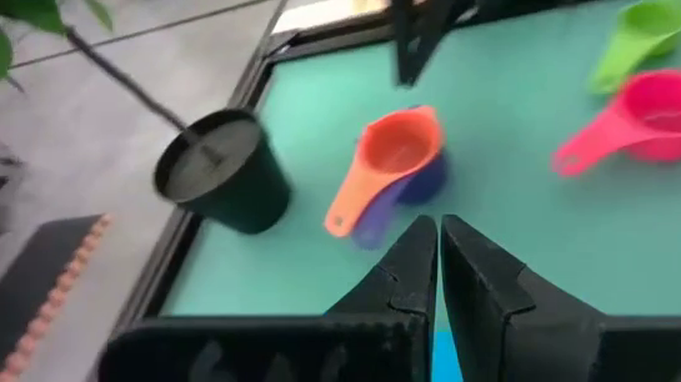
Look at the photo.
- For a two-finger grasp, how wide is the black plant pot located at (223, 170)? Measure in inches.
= 5.2
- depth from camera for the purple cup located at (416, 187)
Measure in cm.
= 38.2
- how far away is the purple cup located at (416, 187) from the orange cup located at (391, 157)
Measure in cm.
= 4.9
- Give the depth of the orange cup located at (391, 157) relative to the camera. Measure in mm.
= 413
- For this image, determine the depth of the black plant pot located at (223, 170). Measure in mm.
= 384
